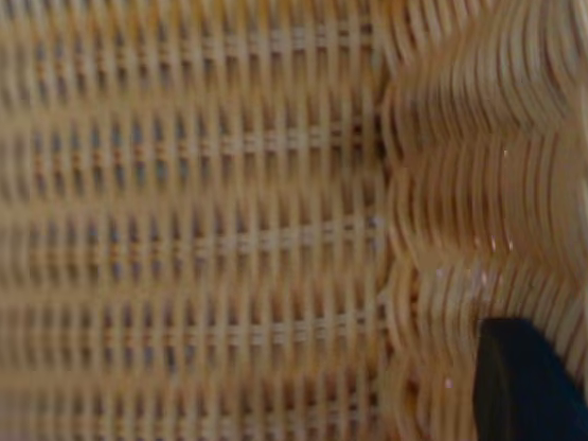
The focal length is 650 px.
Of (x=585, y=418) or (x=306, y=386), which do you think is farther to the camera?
(x=306, y=386)

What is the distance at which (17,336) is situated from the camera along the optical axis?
0.595ft

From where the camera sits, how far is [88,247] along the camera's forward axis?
6.92 inches

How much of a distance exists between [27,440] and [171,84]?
10.7 centimetres

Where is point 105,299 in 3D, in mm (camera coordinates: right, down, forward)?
(-51, 21, 176)

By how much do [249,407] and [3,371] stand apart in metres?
0.070

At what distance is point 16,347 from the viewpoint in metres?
0.182

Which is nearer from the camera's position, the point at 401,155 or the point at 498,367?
the point at 498,367

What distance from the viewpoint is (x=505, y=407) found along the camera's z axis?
0.315 ft

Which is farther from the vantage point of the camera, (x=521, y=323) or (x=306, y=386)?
(x=306, y=386)

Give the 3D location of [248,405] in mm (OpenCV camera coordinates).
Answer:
(-12, 49, 173)

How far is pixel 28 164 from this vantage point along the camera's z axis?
17.6cm

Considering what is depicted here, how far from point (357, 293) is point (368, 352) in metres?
0.016

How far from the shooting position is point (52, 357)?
0.592 ft

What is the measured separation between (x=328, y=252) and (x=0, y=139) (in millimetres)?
93

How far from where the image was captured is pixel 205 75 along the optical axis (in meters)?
0.166

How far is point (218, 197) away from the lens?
0.169 metres

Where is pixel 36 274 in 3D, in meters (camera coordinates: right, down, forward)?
(-0.070, 0.015, 0.179)

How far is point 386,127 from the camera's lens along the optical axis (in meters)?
0.161

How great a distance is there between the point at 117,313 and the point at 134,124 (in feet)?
0.166

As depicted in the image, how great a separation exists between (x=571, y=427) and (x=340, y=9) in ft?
0.362
